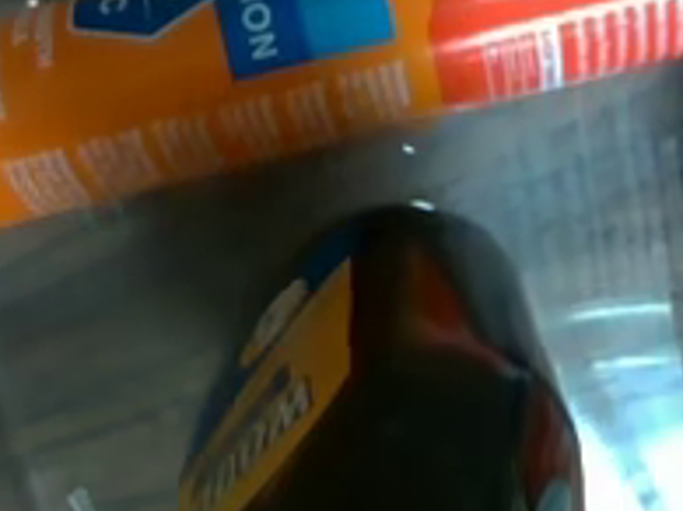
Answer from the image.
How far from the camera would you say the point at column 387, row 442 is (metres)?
Approx. 0.101 meters.
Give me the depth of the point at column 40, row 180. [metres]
Approx. 0.147 meters.
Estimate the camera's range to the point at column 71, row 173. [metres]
Approx. 0.146 meters.
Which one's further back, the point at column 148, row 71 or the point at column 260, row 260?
The point at column 260, row 260.
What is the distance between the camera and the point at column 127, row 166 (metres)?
Approx. 0.146 meters.
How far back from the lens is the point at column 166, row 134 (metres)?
Approx. 0.143 meters.
